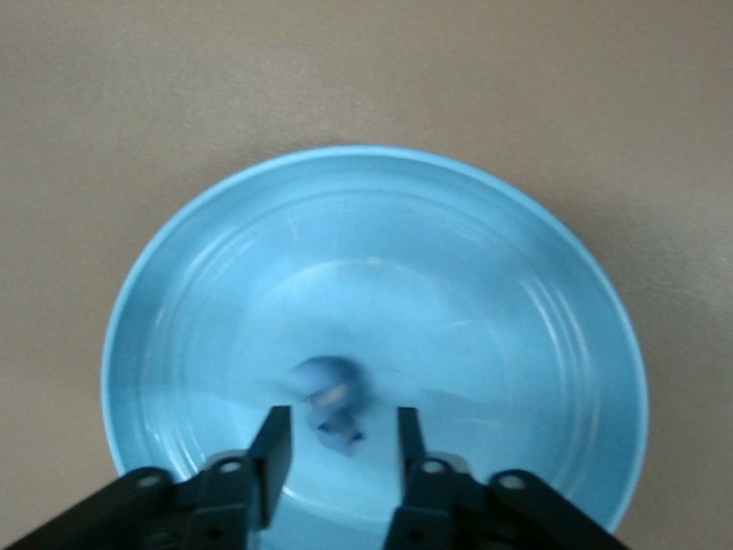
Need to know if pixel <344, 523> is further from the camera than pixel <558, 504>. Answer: Yes
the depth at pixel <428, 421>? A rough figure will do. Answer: About 178mm
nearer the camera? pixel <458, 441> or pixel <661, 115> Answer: Pixel <661, 115>
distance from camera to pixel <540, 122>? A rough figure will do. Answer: About 157mm
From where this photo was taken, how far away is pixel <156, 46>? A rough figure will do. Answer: About 162mm
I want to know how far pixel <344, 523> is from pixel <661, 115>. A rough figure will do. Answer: About 202mm
